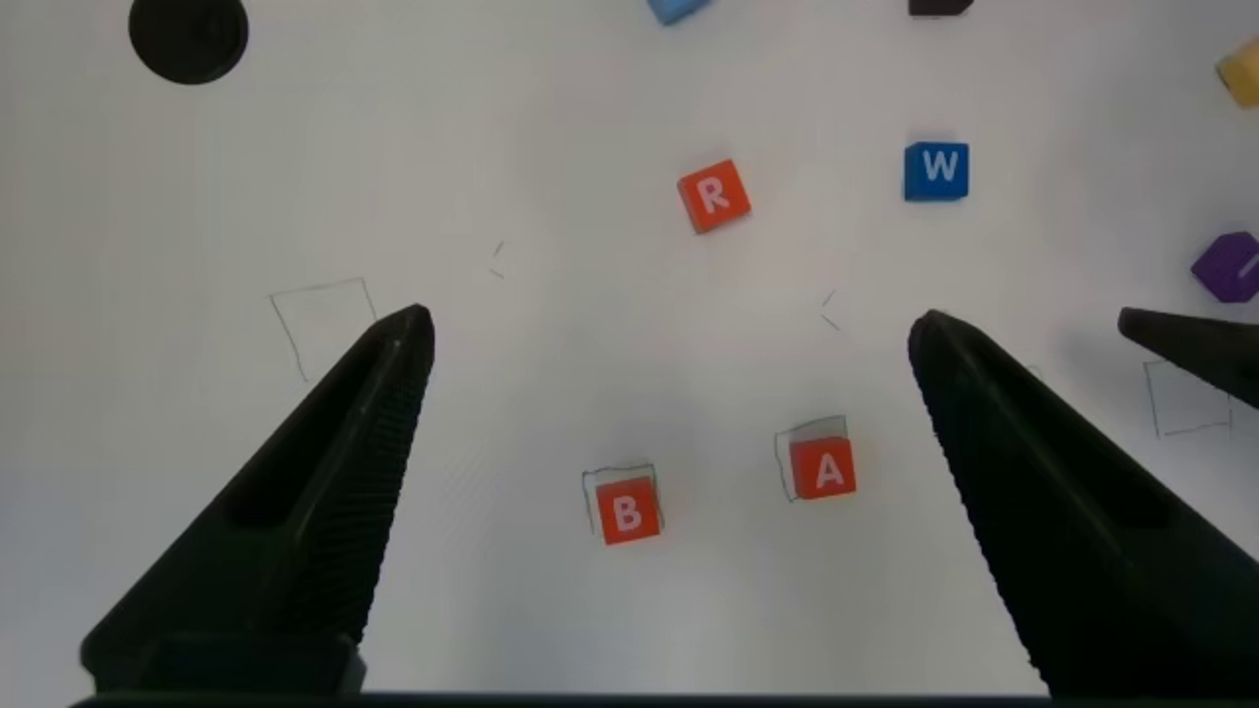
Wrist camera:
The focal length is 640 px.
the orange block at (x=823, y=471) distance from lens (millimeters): 343
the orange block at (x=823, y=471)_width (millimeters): 33
